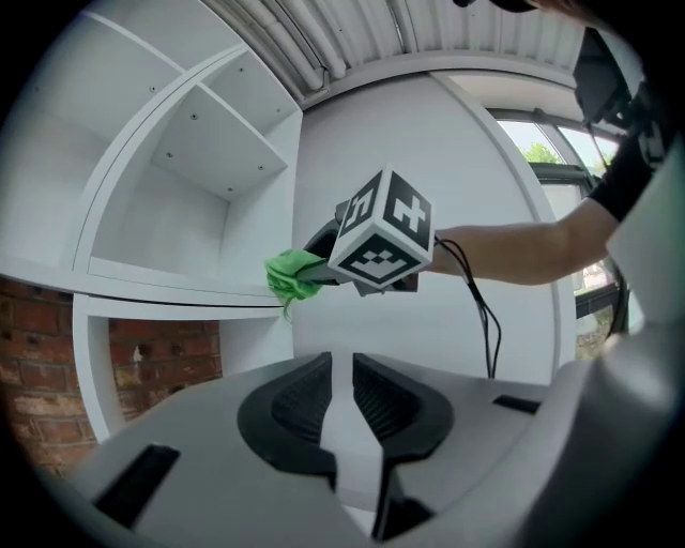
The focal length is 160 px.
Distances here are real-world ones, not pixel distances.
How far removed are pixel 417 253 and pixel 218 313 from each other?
0.747ft

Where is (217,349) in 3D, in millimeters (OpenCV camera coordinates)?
(-372, 229, 388)

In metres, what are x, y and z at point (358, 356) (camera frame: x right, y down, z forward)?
(0.011, 0.056, 0.101)

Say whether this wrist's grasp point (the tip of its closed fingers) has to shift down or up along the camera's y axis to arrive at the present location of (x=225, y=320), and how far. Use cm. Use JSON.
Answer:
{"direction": "down", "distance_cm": 6.2}

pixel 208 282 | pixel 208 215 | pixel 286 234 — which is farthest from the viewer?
pixel 208 215

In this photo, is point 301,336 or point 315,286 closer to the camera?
point 315,286

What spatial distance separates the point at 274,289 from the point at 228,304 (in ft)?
0.285

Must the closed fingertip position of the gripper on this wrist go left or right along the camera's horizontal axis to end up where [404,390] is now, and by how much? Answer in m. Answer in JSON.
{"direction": "right", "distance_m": 0.019}

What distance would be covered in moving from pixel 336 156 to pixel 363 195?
0.855m

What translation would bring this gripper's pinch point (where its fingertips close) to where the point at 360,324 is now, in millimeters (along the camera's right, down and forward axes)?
(59, 135, 463)

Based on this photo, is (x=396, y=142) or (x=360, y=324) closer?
(x=360, y=324)

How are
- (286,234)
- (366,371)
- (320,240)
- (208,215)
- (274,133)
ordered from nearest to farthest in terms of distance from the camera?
1. (366,371)
2. (320,240)
3. (286,234)
4. (208,215)
5. (274,133)

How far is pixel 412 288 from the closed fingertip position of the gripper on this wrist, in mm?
149

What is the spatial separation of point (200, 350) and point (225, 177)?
47.3cm

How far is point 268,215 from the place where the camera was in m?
0.330

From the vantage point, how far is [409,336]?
1.669ft

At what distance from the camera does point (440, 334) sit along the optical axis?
475 mm

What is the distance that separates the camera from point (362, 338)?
560mm

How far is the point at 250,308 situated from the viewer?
0.217 m

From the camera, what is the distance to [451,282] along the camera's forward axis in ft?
1.619

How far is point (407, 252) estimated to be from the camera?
113 millimetres

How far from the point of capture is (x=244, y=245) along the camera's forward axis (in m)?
0.348

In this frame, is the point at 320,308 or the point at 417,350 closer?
the point at 417,350

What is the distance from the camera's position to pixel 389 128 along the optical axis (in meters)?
0.693

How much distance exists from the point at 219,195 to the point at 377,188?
1.644ft

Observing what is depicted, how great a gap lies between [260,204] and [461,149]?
886 mm

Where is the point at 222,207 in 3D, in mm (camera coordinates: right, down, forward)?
(-359, -199, 399)
